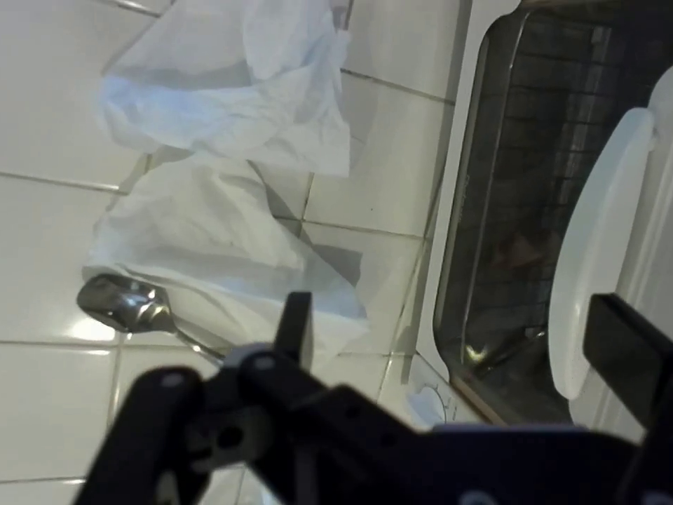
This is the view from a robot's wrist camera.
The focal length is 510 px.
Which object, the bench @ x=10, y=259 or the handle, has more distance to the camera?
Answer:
The bench.
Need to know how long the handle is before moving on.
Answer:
About 5.5 inches.
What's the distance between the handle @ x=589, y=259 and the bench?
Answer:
About 13.3 inches.
